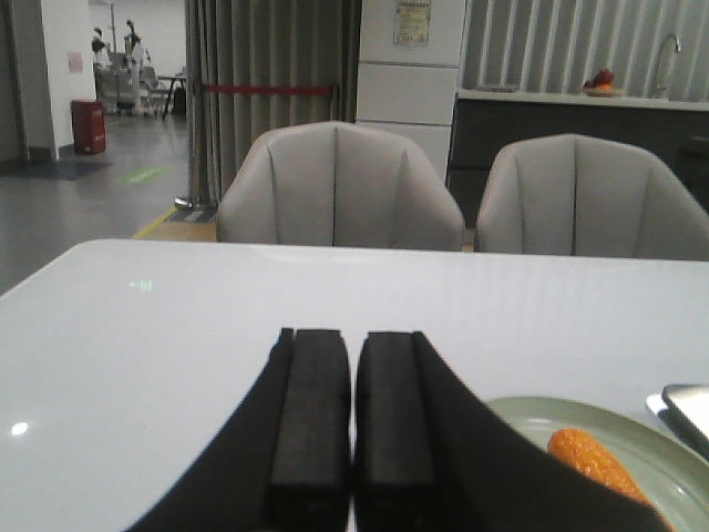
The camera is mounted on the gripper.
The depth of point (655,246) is 1.123 m.
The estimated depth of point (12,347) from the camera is 0.535 m.
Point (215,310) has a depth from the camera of 0.636 m.
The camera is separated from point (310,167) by 1.133 m.
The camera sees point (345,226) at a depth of 1.157 m.
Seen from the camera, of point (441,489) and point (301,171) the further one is point (301,171).
